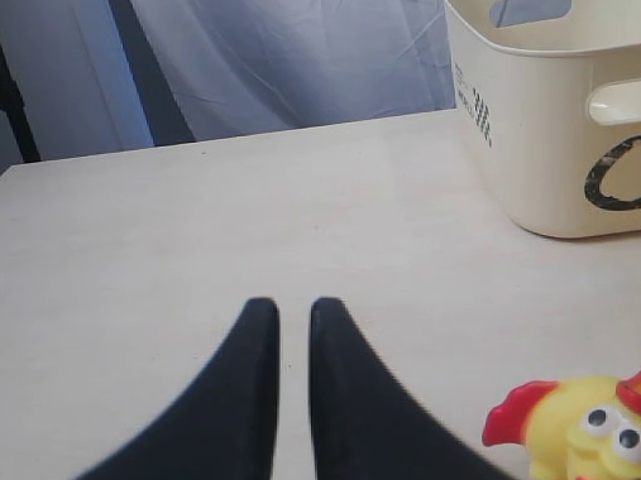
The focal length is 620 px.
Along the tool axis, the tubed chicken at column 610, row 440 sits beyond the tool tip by 8.1 centimetres.
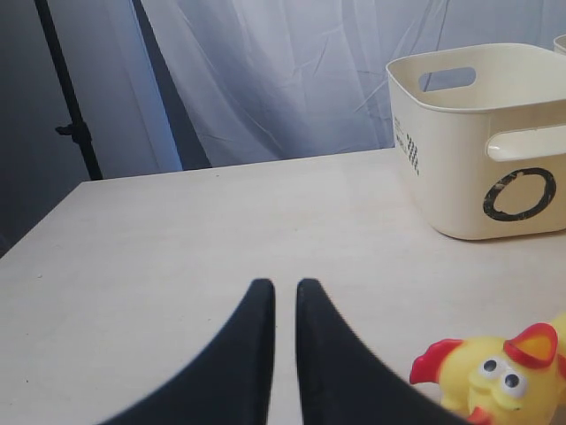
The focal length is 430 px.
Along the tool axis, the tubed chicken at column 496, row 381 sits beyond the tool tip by 8.2 centimetres.
